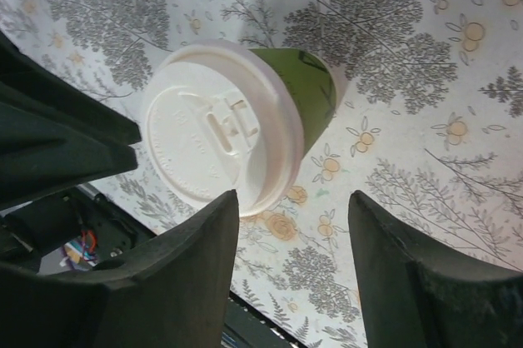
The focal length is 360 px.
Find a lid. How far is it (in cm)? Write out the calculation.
Position in the image: (224, 133)
Endpoints: (181, 49), (261, 211)
Size in pixels = sqrt((261 - 181)^2 + (211 - 49)^2) = 181 px
Actual size: about 8.3 cm
Depth = focal length * actual size / size in pixels = 360 * 8.3 / 181 = 16.5 cm
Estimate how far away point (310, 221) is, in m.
0.310
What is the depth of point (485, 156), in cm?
23.3
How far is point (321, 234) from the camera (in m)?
0.310
